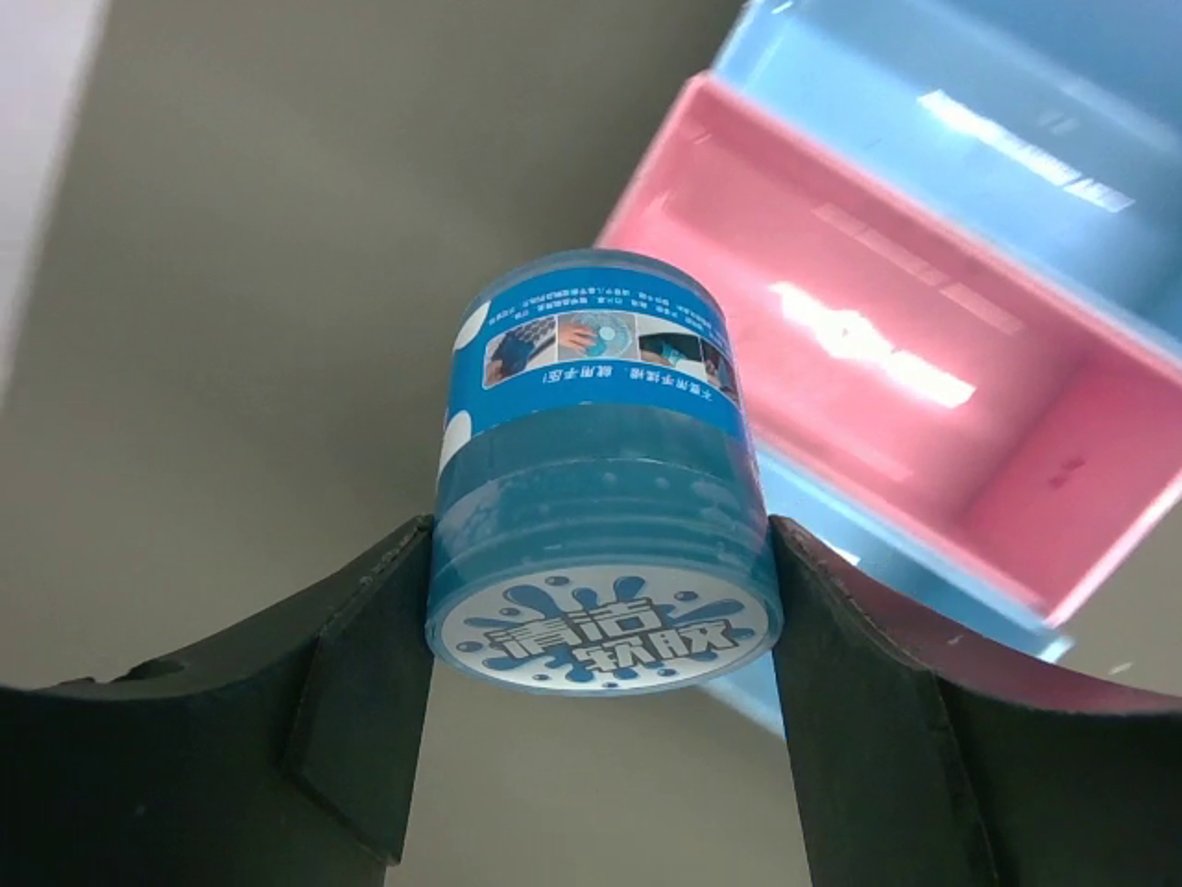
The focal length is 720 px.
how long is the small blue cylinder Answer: I'd say 8.7 centimeters.
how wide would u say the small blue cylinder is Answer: Around 5.6 centimeters, I'd say.
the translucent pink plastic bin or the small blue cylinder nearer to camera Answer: Closer: the small blue cylinder
